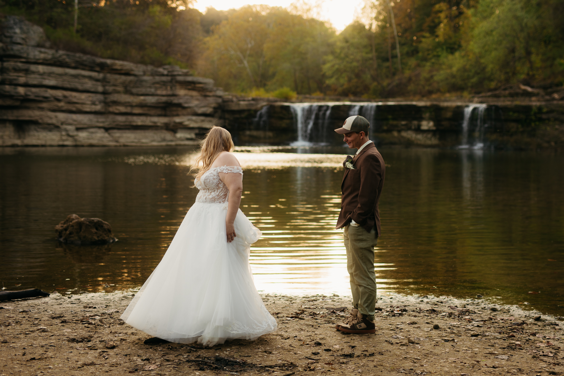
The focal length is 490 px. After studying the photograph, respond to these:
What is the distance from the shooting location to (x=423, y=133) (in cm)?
4150

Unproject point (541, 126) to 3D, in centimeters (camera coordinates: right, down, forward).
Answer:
(1978, -467, 3744)

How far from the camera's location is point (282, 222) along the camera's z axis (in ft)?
34.7

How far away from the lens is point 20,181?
53.6ft

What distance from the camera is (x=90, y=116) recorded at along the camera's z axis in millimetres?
38250

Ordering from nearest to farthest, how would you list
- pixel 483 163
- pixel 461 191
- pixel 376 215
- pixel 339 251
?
pixel 376 215
pixel 339 251
pixel 461 191
pixel 483 163

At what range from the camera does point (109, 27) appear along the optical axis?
45500mm

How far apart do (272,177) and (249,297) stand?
14.8m

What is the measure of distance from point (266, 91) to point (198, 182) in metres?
72.3

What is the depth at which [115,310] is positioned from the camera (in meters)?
5.05

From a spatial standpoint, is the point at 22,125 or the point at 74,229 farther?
the point at 22,125

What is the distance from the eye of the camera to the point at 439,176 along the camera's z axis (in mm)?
19516

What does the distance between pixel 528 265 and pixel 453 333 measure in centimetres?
362

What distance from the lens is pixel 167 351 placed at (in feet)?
12.9

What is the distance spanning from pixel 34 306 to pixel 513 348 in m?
4.58

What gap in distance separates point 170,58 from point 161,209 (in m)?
38.2

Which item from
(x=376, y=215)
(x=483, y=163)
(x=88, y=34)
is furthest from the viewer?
(x=88, y=34)

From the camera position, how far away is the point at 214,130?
4273mm

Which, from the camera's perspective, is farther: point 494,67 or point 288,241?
point 494,67

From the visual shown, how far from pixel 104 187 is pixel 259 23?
66.1m

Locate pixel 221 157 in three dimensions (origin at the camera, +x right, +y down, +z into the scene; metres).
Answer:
(-0.51, -0.26, 4.21)

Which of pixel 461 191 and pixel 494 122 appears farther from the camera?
pixel 494 122

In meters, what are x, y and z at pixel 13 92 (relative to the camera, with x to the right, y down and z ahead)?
(-18.32, -6.47, 33.50)
